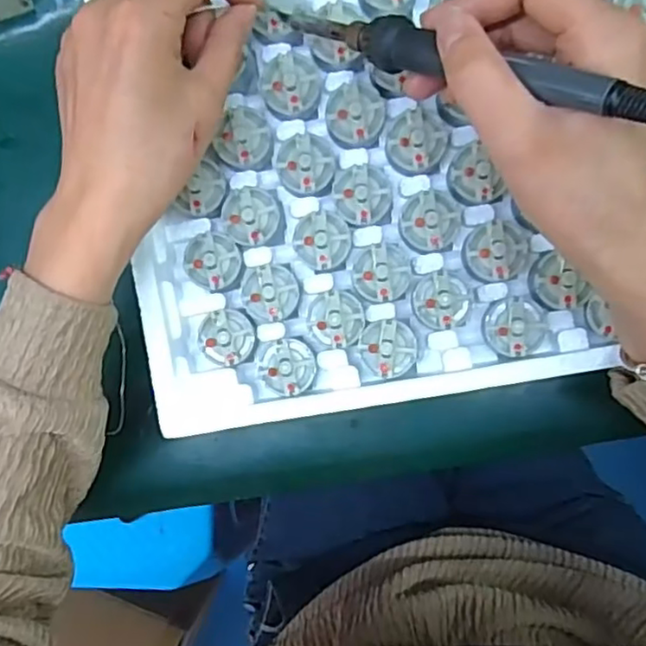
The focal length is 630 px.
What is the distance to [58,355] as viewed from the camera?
11.21 inches

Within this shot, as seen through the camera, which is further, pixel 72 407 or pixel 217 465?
pixel 217 465

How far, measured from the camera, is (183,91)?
0.286 m

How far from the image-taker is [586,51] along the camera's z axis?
0.771 ft

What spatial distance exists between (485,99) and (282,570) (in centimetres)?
42.2

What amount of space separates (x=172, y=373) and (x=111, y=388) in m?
0.066

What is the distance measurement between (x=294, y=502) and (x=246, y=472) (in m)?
0.165

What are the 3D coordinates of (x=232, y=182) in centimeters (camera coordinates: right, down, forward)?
(-5.0, -7.7, 35.3)

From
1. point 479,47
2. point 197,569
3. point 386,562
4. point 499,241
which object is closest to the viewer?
point 479,47

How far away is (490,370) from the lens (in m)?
0.327

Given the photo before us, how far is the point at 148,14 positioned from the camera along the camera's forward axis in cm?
26.5

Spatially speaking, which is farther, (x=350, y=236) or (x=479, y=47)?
(x=350, y=236)

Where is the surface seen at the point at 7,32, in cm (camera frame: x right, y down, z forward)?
(-19.2, -17.6, 39.3)

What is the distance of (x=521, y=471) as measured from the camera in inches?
19.86

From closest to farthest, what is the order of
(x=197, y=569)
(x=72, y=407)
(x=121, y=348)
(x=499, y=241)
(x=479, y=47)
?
(x=479, y=47), (x=72, y=407), (x=499, y=241), (x=121, y=348), (x=197, y=569)

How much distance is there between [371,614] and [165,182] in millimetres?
281

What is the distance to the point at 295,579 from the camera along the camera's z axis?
50.3 cm

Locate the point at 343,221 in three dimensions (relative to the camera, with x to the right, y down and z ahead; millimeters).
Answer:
(11, -53, 340)

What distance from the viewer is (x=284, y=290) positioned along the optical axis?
34.2 cm

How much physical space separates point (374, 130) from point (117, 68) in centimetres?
13.2

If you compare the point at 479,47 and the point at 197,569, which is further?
the point at 197,569

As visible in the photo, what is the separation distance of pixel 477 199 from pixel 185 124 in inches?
5.97

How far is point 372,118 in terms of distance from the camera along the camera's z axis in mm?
338
